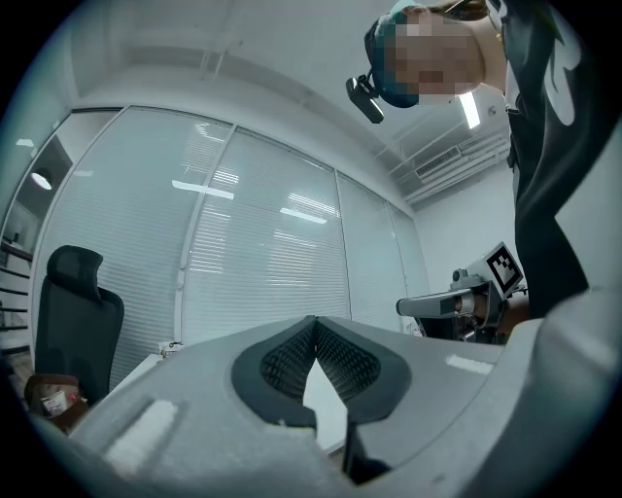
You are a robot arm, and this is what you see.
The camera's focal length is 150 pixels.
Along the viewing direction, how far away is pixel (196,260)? 2.1 ft
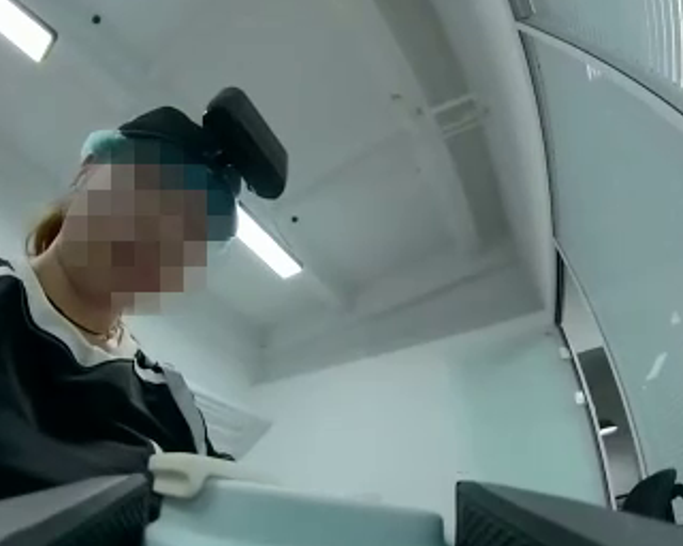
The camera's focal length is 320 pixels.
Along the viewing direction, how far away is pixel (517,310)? 8.0 ft
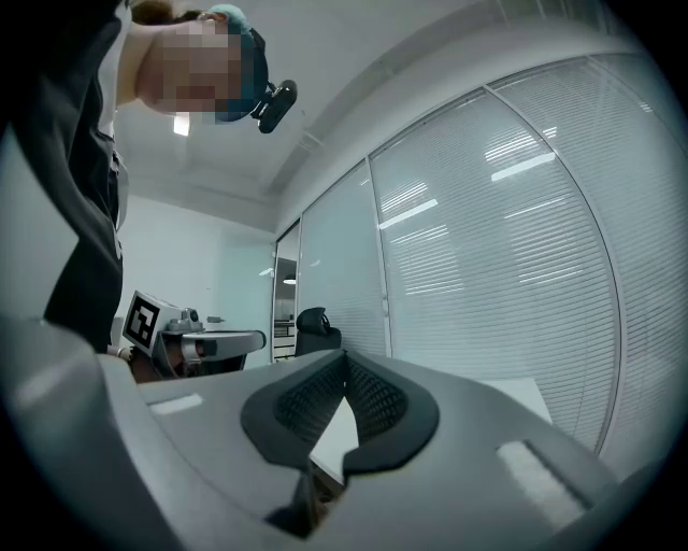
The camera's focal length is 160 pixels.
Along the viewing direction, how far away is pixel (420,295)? 2.6 ft
